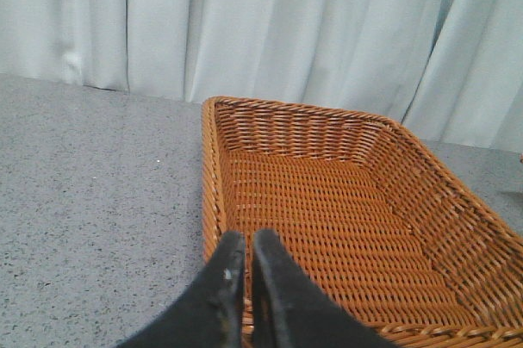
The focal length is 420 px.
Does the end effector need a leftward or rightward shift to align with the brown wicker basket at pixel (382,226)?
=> Right
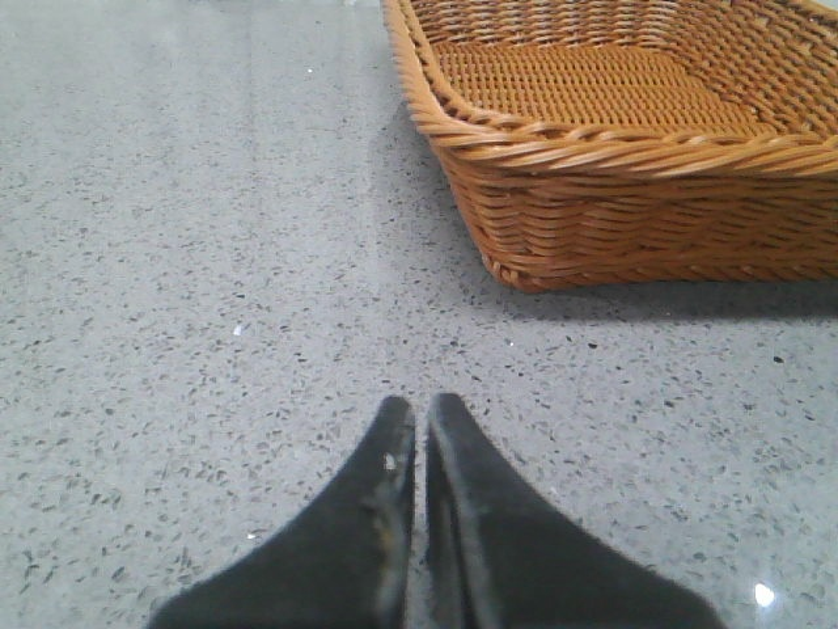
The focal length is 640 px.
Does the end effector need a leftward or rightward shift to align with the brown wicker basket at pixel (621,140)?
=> Right
